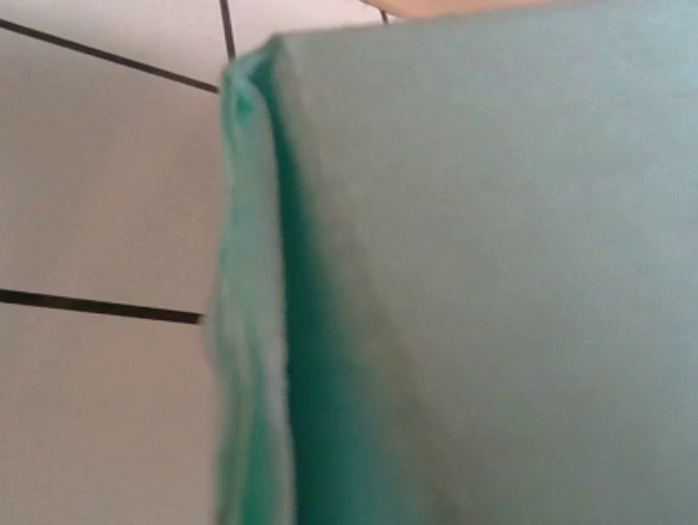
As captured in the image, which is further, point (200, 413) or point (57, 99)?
point (57, 99)

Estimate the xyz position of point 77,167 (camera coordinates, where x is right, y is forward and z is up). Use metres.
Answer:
(-0.084, 0.203, 0.029)

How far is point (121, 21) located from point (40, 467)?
169 mm

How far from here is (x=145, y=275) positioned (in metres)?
0.198

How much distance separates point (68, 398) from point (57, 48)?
12.4 centimetres

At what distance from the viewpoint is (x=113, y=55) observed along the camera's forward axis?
23.8 cm

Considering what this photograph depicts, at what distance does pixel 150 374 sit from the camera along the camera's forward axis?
182mm

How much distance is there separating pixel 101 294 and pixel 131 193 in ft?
0.131

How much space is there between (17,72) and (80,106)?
0.021m

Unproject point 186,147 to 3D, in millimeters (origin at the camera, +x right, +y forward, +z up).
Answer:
(-57, 236, 40)

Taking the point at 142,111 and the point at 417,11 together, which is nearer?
the point at 142,111

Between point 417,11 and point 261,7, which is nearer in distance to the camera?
point 261,7

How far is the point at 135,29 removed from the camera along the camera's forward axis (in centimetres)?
25.1

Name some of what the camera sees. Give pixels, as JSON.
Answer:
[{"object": "box", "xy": [535, 348]}]

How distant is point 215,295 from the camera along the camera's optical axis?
20.2 cm

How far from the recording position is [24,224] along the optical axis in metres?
0.183

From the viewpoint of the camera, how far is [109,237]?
197 millimetres

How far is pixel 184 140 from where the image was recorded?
23.7cm
